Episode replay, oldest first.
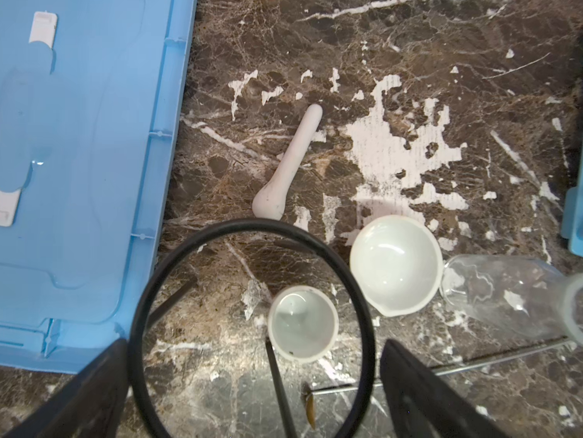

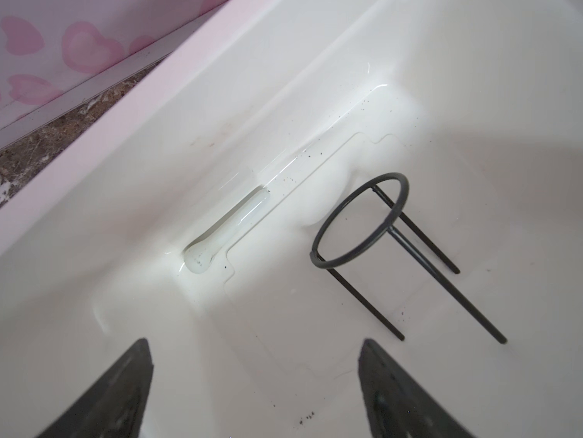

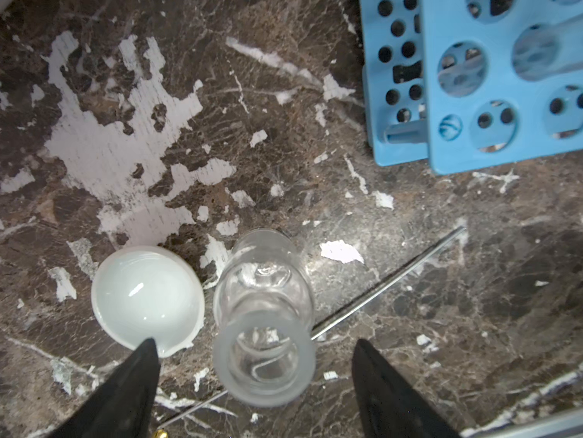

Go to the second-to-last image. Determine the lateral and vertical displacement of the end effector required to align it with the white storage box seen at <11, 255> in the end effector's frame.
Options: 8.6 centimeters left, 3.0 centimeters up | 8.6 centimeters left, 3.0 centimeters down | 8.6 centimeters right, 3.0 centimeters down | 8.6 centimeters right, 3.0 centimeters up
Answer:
8.6 centimeters left, 3.0 centimeters up
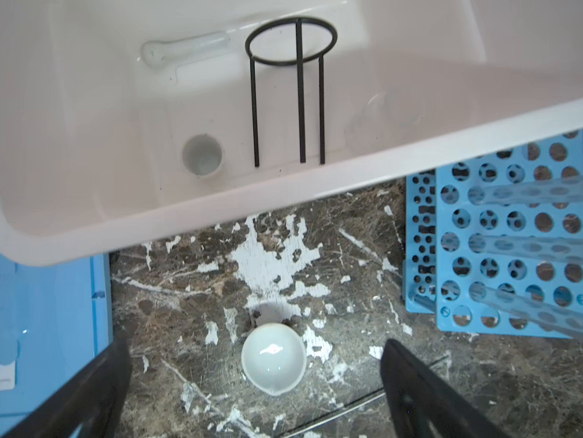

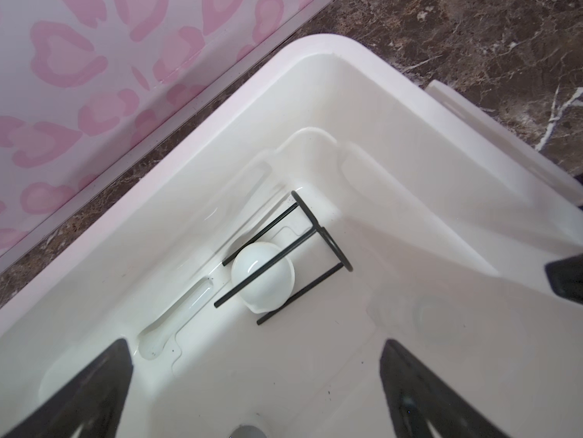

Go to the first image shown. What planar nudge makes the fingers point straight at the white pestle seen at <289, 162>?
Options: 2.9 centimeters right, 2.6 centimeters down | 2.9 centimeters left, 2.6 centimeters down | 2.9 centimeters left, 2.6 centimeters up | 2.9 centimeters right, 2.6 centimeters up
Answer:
2.9 centimeters right, 2.6 centimeters up
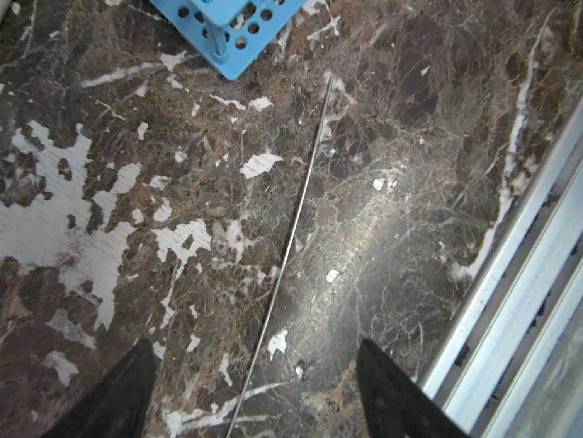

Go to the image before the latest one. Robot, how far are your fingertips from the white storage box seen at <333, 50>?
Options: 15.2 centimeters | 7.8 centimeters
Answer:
15.2 centimeters
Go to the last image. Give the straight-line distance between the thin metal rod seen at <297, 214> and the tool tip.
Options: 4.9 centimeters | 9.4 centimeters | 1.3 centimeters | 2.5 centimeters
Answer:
9.4 centimeters
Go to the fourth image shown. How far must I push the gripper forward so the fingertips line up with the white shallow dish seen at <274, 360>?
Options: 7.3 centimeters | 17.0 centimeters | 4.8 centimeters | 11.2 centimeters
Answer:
11.2 centimeters
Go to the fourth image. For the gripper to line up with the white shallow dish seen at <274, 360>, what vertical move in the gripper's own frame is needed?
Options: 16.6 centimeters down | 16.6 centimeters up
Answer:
16.6 centimeters down
